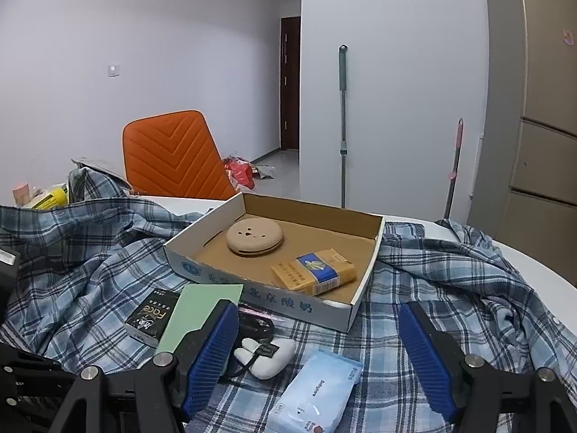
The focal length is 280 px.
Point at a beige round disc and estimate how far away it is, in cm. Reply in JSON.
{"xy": [254, 238], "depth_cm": 37.3}
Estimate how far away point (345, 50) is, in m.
1.14
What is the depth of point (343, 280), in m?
0.31
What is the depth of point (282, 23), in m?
3.26
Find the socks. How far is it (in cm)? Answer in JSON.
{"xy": [268, 359], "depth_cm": 19.3}
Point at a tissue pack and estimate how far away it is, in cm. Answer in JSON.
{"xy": [317, 399], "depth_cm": 16.4}
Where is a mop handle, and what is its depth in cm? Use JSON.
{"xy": [343, 125], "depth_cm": 132.0}
